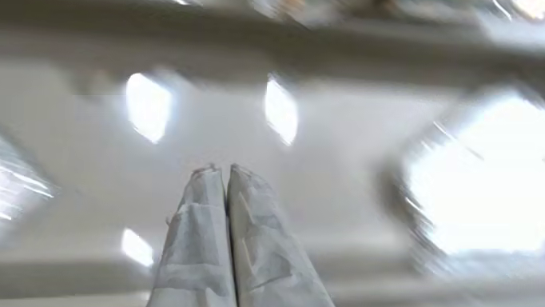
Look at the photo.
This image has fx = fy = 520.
Estimate how far from the lens the surface at (66,90) is. A rough figure will do.
Answer: 52 centimeters.
For this image, determine the depth of the surface at (74,136). A rough figure will do.
Answer: 53 centimeters.
What distance separates the surface at (52,180) from the camera? A rough figure will do.
Answer: 52 centimeters.
what depth is the surface at (518,121) at
A rough figure will do.
Answer: 81 centimeters.
Straight-line distance, the surface at (33,96) to the surface at (302,183)? A rough figure will do.
Answer: 34 centimeters.
Which would the camera see as farther away: the surface at (302,183) or the surface at (33,96)?
Answer: The surface at (302,183).
